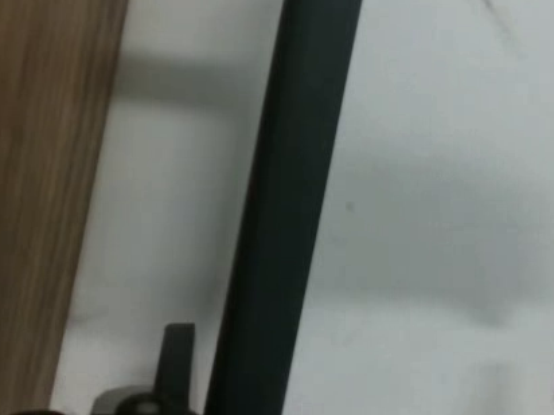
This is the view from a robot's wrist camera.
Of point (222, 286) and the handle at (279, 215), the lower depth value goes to the handle at (279, 215).
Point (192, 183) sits 0.24 m from the camera.
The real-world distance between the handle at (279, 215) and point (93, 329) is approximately 0.13 m.
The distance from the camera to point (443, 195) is 0.24 m.
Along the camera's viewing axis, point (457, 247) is 0.24 m out.
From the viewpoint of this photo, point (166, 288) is 0.24 m away.
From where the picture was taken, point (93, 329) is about 0.24 m away.
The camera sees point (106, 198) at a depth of 0.24 m.
